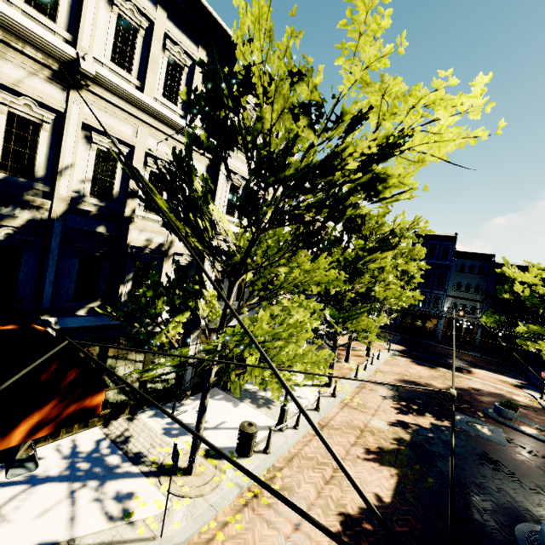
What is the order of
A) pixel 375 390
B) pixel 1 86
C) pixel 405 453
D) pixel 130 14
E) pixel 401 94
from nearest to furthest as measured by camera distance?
pixel 401 94 < pixel 1 86 < pixel 130 14 < pixel 405 453 < pixel 375 390

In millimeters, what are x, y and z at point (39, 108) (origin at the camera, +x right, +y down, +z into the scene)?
(-5502, -3873, 6438)

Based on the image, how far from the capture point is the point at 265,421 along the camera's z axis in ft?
35.3

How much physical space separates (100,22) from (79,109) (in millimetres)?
2503

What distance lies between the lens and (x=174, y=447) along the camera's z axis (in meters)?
5.88

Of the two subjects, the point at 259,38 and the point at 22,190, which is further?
the point at 22,190

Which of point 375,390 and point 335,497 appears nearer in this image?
point 335,497

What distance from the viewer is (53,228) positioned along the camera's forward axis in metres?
6.98

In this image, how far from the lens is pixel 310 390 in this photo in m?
14.3

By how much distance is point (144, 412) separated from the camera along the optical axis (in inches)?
393

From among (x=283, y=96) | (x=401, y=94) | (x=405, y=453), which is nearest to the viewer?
(x=401, y=94)

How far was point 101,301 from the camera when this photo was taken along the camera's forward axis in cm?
835

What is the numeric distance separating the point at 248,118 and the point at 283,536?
1014 cm

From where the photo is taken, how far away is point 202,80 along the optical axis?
10.1m

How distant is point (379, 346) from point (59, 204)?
91.4 feet

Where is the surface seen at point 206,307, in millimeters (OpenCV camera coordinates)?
(-2172, 1163, 8969)

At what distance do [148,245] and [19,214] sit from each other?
10.9 ft

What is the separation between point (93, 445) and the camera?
8.00 m

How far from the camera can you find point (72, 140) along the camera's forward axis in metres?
7.03

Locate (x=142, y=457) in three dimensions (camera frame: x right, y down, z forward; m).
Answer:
(-3.75, 5.35, 7.87)

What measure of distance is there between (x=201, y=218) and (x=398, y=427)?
12.5 metres

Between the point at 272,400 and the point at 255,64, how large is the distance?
1226cm
